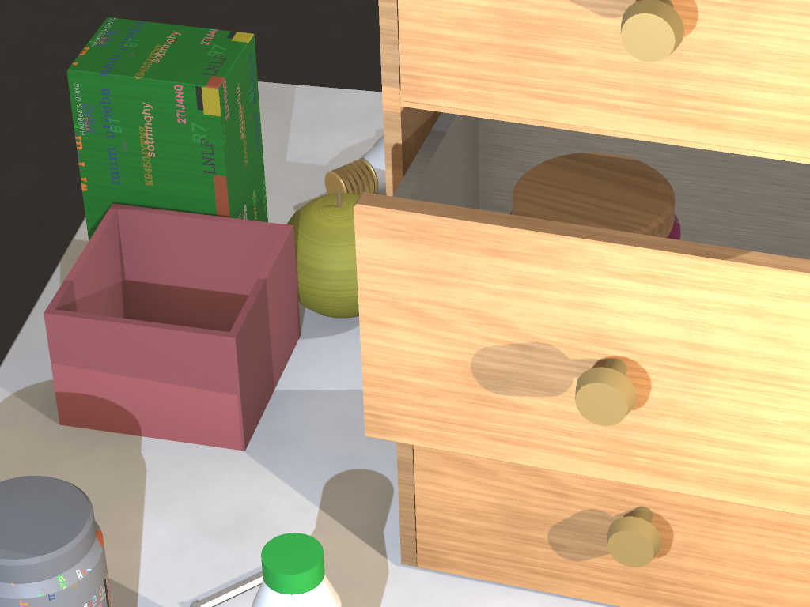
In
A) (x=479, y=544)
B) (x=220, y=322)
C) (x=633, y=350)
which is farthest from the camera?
(x=220, y=322)

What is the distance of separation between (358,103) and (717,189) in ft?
1.781

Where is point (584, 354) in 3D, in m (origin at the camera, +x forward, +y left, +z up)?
(1.094, -0.081, -0.023)

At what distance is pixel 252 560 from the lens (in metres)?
1.328

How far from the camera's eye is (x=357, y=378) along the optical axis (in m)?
1.458

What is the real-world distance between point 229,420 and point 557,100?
372mm

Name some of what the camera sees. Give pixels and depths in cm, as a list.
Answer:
- box (168, 121): 143.3 cm

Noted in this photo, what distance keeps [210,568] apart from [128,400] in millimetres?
132

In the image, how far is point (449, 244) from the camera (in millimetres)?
1082

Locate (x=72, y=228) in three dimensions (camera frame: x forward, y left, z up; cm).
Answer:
(326.6, 44.9, 10.2)

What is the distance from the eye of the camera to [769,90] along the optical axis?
42.07 inches

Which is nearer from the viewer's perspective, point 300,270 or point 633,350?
point 633,350

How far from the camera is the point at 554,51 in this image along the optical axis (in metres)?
1.091

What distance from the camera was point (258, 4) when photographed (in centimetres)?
375.7

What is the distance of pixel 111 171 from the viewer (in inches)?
57.72

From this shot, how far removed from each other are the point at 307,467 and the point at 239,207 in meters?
0.181

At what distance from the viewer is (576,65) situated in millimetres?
1092

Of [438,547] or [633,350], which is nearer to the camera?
[633,350]
